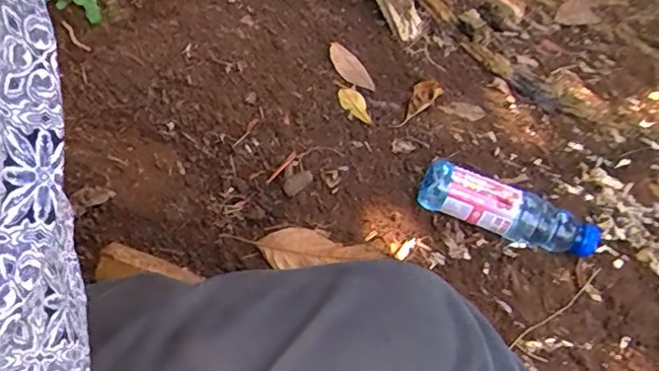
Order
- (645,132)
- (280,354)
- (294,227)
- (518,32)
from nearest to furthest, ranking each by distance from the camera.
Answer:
(280,354), (294,227), (645,132), (518,32)

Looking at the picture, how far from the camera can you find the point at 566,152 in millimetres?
1016

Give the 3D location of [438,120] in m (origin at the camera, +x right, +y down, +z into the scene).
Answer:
(0.181, -0.107, 0.948)

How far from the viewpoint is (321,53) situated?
95.3cm

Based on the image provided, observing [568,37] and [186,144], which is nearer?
[186,144]

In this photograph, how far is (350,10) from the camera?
1.090 m

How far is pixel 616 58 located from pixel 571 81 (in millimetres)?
351

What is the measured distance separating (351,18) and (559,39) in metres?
0.703

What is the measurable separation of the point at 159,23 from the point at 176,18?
0.096 feet

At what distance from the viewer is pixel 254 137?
748mm

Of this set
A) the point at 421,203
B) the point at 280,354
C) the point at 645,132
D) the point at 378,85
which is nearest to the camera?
the point at 280,354

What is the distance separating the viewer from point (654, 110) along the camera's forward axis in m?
1.293

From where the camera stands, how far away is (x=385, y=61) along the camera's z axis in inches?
39.97

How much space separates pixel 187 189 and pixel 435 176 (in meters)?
0.315

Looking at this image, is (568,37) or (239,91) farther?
(568,37)

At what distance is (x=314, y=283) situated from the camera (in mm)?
324

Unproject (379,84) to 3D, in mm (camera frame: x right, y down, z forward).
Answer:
(83, -169, 955)

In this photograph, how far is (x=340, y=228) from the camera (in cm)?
68.8

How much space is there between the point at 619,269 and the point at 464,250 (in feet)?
0.776

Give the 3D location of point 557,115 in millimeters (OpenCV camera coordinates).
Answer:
(440, -134, 1102)

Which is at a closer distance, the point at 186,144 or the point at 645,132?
the point at 186,144

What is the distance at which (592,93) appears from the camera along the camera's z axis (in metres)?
1.279

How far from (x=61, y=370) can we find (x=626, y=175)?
1.027m
